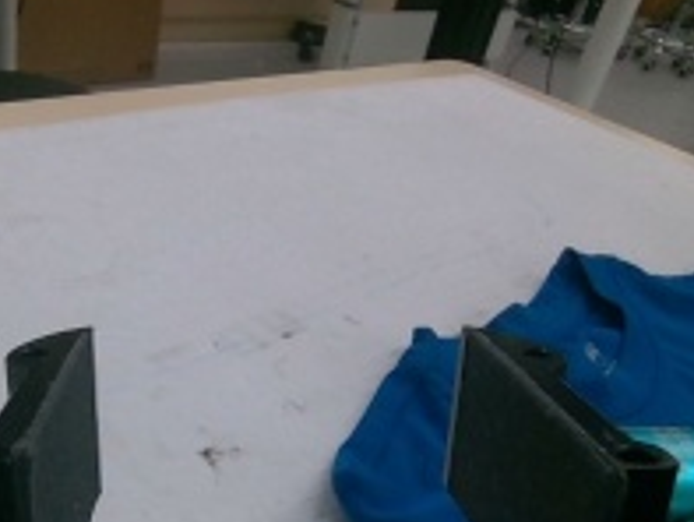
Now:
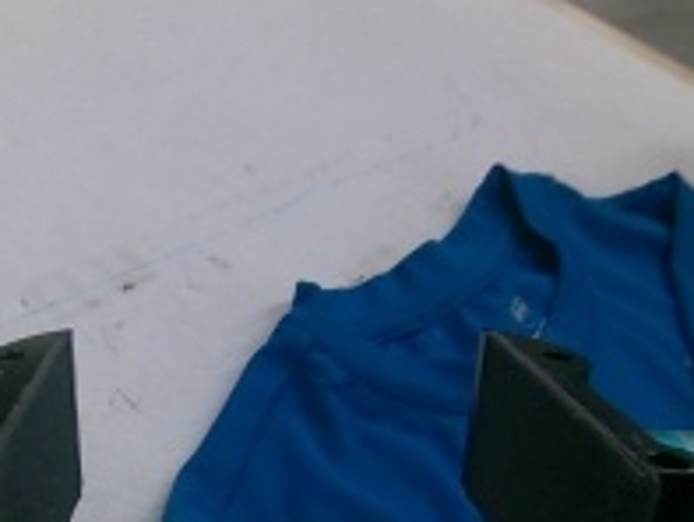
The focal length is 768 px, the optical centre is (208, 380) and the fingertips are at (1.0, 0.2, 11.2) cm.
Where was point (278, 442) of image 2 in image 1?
[408, 432]
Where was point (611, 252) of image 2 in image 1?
[671, 313]
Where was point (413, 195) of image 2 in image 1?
[500, 275]
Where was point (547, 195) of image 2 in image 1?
[613, 271]
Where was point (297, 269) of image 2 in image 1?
[412, 323]
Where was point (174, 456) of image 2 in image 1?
[334, 440]
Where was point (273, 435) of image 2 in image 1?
[404, 428]
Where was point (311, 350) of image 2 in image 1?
[428, 371]
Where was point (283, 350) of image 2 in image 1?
[407, 372]
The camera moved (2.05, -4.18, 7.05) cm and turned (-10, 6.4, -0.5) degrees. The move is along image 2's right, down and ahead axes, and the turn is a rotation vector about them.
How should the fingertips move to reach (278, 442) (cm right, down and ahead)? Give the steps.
In image 1: (408, 432)
Lens distortion: small
With the camera's turn undone = (408, 432) rotated by (10, -6.4, 0.5) degrees = (319, 299)
Shift in y = 299 - 442 = -143 px
Pixels from centre = 299 - 380 = -81 px
Depth = (focal length * move down - pixels from centre * move ahead) / shift = (768 * (-4.18) - (-81) * 7.05) / (-143) = (-3210.24 - (-571.05)) / (-143) = -2639.19 / (-143) = 18.5 cm
Right of the camera = (x - centre x) * depth / focal length = (278 - 208) * 18.5 / 768 = 1.7 cm
Down from the camera = (y - centre y) * depth / focal length = (442 - 380) * 18.5 / 768 = 1.5 cm
Offset = (right, down, depth) - fingertips = (1.7, 1.5, 18.5) - (1.0, 0.2, 11.2) = (0.7, 1.3, 7.3) cm
Between the fingers? no
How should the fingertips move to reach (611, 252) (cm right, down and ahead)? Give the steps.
In image 1: (671, 313)
Lens distortion: small
With the camera's turn undone = (671, 313) rotated by (10, -6.4, 0.5) degrees = (573, 186)
Shift in y = 186 - 252 = -66 px
Pixels from centre = 186 - 380 = -194 px
Depth = (focal length * move down - pixels from centre * move ahead) / shift = (768 * (-4.18) - (-194) * 7.05) / (-66) = (-3210.24 - (-1367.7)) / (-66) = -1842.54 / (-66) = 27.9 cm
Right of the camera ~ 14.8 cm
Down from the camera ~ -4.7 cm
Offset = (right, down, depth) - fingertips = (14.8, -4.7, 27.9) - (1.0, 0.2, 11.2) = (13.8, -4.9, 16.7) cm
Between the fingers? no
